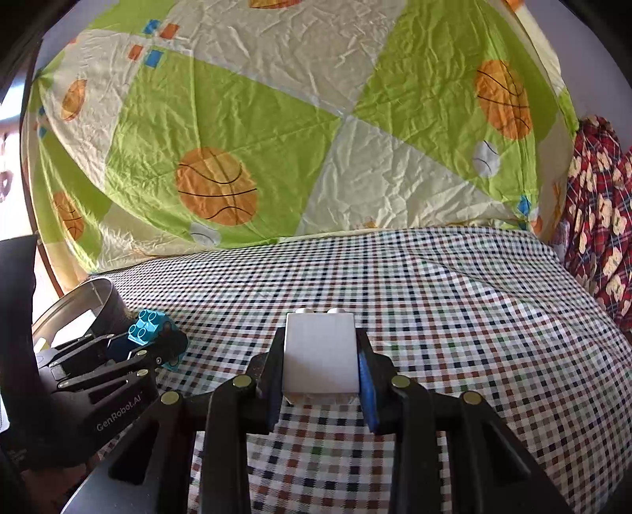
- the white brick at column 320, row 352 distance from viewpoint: 9.9 cm
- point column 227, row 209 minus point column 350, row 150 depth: 6.0 cm
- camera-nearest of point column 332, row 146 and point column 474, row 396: Point column 474, row 396
